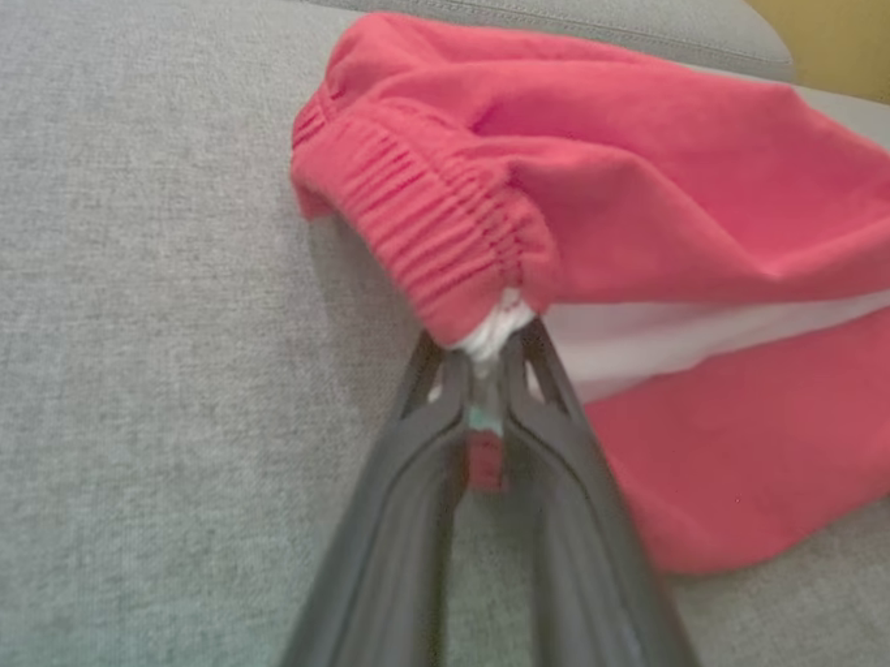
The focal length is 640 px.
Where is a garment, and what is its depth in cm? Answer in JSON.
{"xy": [529, 220], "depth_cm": 9.5}
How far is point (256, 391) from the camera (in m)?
0.126
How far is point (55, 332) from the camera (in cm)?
12.2
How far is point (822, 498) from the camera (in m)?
0.133
